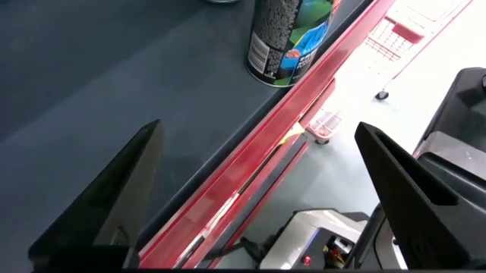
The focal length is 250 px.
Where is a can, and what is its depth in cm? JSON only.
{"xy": [291, 23], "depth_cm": 19.4}
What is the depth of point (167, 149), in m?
0.20
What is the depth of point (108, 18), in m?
0.27
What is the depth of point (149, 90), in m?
0.23
